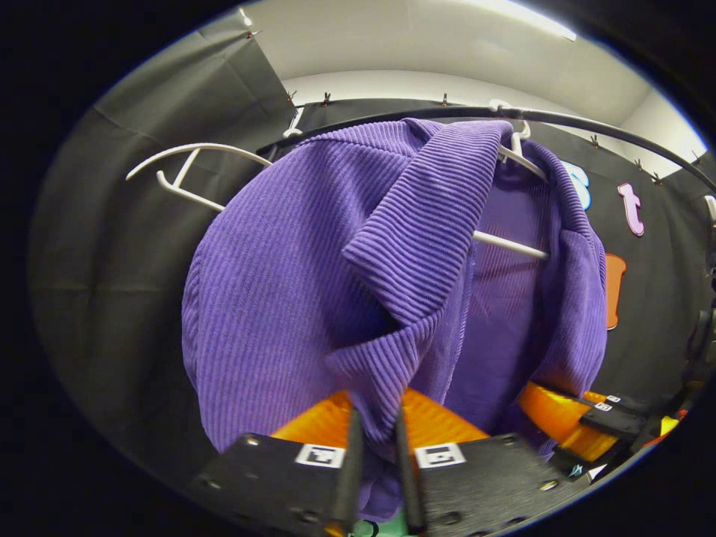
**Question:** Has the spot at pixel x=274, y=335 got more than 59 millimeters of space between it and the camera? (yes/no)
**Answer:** Yes.

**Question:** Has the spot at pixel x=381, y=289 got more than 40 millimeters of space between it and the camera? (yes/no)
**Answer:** Yes.

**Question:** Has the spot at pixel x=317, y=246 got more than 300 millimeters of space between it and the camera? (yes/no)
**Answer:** No.

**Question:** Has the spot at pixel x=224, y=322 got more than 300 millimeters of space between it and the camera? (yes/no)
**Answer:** No.

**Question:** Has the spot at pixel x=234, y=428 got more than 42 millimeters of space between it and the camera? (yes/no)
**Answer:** Yes.

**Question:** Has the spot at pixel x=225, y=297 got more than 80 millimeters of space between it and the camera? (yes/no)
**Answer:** Yes.

